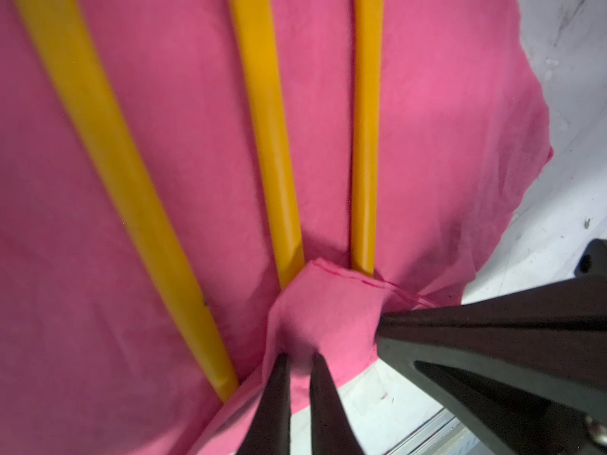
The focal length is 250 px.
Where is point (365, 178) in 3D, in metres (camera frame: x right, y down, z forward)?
(0.018, -0.014, 0.076)

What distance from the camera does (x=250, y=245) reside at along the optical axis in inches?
2.87

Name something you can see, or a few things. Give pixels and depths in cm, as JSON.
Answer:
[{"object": "paper napkin", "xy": [439, 137], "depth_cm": 8.6}]

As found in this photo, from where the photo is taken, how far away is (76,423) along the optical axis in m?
0.069

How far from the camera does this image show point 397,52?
2.66 inches

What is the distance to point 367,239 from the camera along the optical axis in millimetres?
86

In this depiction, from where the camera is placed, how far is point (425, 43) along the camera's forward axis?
0.229ft

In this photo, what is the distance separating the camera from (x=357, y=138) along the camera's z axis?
7.2cm

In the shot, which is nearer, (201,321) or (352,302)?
(201,321)

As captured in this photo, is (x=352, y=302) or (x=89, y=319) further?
(x=352, y=302)

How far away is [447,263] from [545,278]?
0.142 m

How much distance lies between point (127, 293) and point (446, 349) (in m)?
0.101

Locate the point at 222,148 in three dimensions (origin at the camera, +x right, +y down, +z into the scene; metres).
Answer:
(-0.019, -0.017, 0.060)

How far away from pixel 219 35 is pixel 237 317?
2.72 inches

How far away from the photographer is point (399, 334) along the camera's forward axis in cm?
10.3

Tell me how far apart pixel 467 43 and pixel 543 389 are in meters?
0.097

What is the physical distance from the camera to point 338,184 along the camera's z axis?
78 mm
